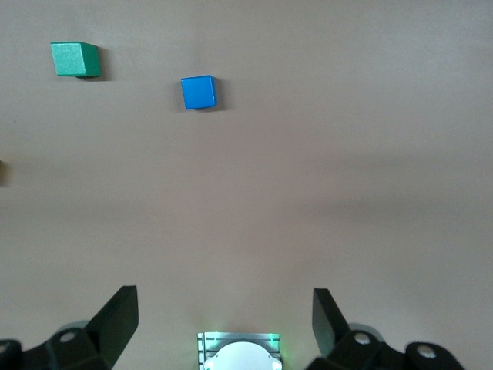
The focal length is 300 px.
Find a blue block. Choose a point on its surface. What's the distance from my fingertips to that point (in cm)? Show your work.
Where the fingertips would meet: pixel (228, 294), depth ≈ 16.4 cm
Blue block: pixel (199, 89), depth ≈ 45.3 cm
Ahead = object depth − fingertip depth = 45.3 − 16.4 = 28.9 cm
Right of the fingertips ≈ -6.4 cm
Down from the fingertips ≈ -20.8 cm
Total distance = √(ahead² + right² + down²) = √(28.9² + (-6.4)² + (-20.8)²) = 36.2 cm
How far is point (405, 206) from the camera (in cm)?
59.5
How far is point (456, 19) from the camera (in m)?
0.49
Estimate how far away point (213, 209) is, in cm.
59.6
